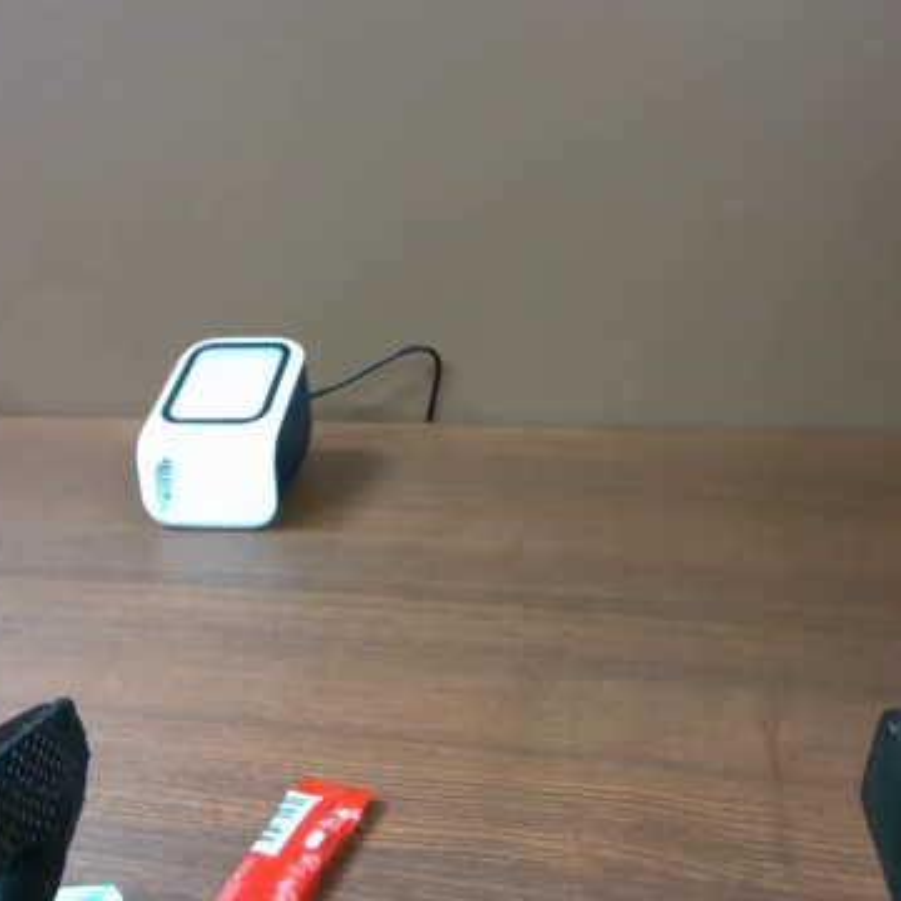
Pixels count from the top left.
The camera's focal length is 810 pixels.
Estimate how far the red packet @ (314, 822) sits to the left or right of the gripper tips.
left 0.060 m
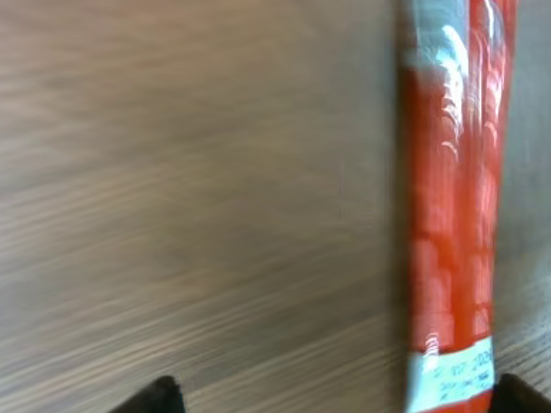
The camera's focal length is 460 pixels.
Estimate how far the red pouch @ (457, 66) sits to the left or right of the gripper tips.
right 0.032 m
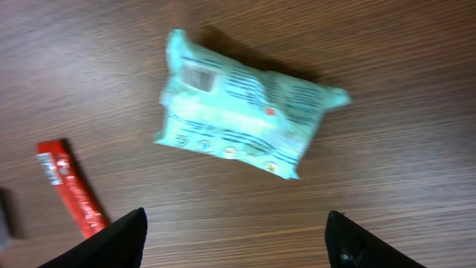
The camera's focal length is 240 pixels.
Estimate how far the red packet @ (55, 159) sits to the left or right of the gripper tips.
left 0.174 m
